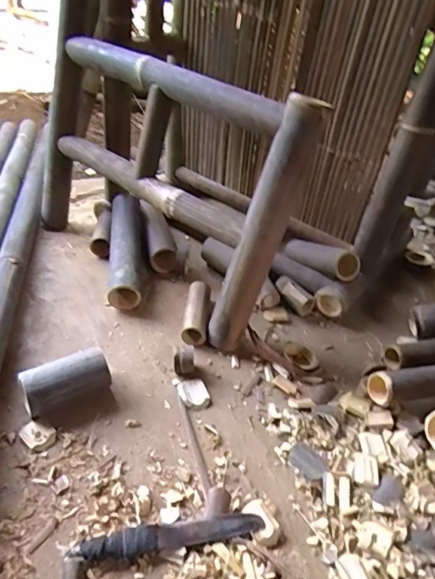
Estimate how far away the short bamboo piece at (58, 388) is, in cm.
81.1
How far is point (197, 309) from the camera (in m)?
0.98
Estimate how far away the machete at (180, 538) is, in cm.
65.5
